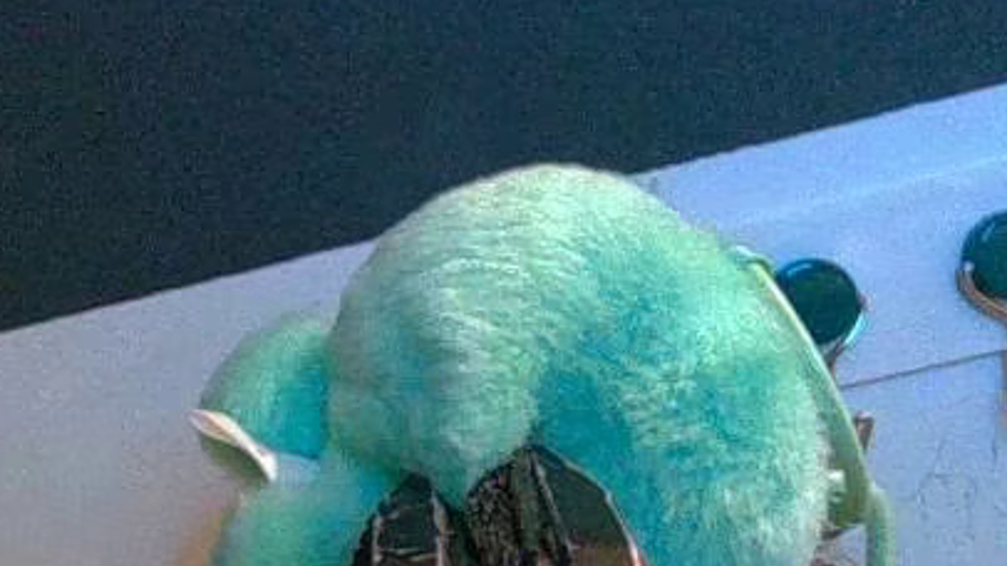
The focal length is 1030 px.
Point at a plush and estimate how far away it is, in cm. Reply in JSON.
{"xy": [549, 309], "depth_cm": 10.9}
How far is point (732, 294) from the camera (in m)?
0.120
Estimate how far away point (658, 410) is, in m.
0.109
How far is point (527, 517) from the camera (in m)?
0.092
